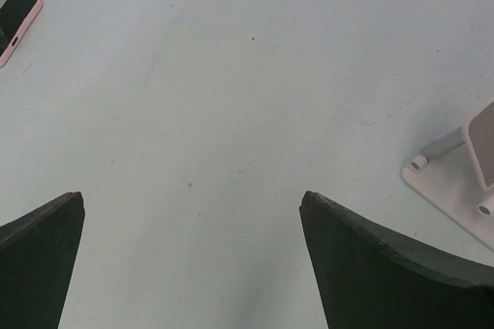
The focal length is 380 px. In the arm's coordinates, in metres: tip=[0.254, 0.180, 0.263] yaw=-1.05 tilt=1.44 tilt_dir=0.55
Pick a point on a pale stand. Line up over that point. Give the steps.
Pale stand: at (453, 172)
Going straight down, the gripper lands at: (253, 308)
Offset right in the image: about 0.208 m
Offset up in the image: about 0.115 m
Image right, in the arm's axes = (cos(yaw), sin(yaw)) = (cos(-1.05), sin(-1.05)) = (0.498, -0.867)
Image up, in the arm's axes = (-sin(yaw), cos(yaw)) = (0.867, 0.498)
Move = offset right * image right + offset up * image up = 0.208 * (0.498, -0.867) + 0.115 * (0.867, 0.498) = (0.203, -0.123) m
Target = tip + move = (0.254, 0.180) + (0.203, -0.123) = (0.457, 0.057) m
Distance to move = sqrt(0.203^2 + (-0.123)^2) = 0.237 m
Lined up before the move (within 0.02 m)? 0.237 >= 0.02, so no
